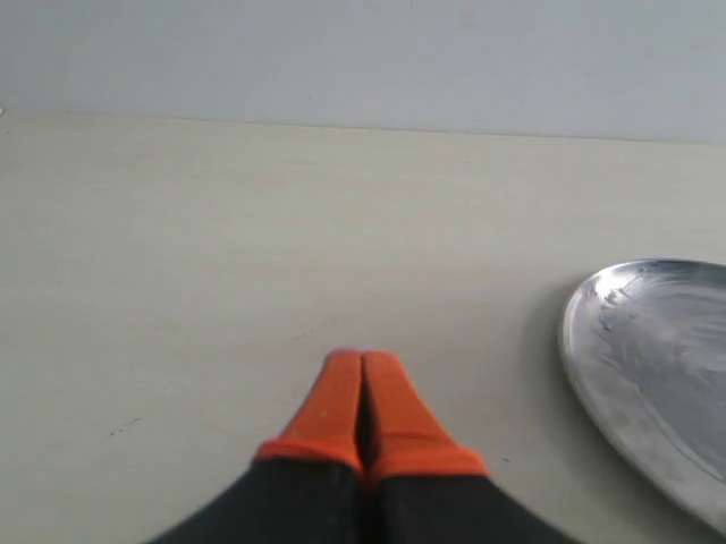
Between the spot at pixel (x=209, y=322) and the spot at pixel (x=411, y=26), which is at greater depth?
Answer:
The spot at pixel (x=411, y=26)
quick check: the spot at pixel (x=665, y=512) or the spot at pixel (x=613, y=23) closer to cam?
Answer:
The spot at pixel (x=665, y=512)
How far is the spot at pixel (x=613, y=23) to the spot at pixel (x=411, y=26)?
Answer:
Approximately 8.5 in
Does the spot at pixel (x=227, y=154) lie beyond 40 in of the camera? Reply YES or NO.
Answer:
NO
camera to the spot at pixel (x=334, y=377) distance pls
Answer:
Approximately 4.1 in
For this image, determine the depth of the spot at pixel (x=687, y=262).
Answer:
Approximately 17.4 in
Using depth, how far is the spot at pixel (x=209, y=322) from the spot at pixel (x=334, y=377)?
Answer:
Approximately 11.6 in
